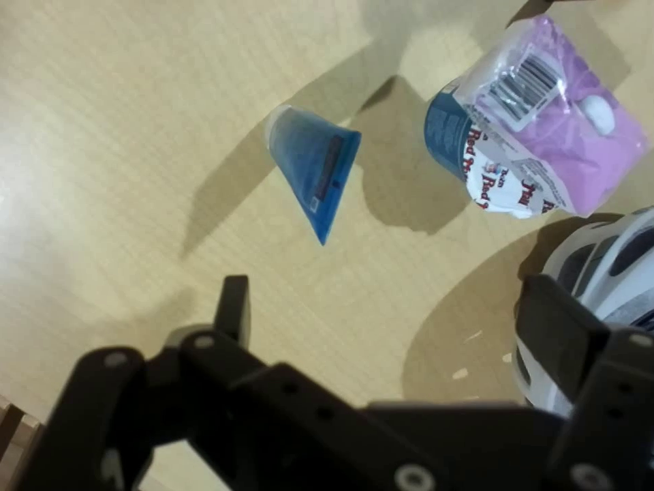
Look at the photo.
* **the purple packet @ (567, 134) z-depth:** 28.1 cm
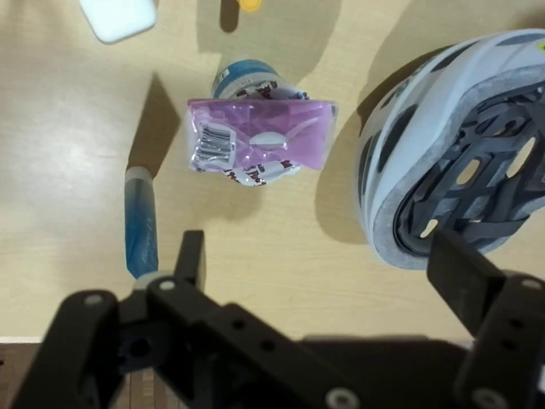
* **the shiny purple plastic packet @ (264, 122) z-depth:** 30.6 cm
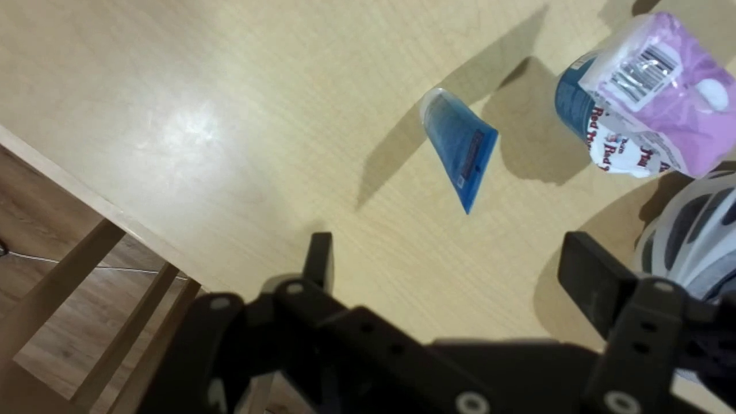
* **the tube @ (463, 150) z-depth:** 26.6 cm
